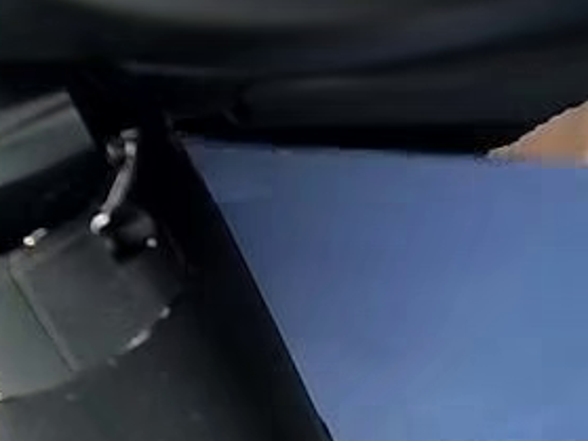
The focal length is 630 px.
Query: Need depth of the surface at [135, 275] from the camera.
Result: 53 millimeters
Query: I need the actual distance from the surface at [365, 391] to the surface at [574, 47], not the on-screen one.
Result: 78 millimeters
Query: Find the depth of the surface at [317, 437].
Result: 64 millimeters
Query: If I'm looking through this camera, how far away is the surface at [348, 376]?
Result: 117 millimeters
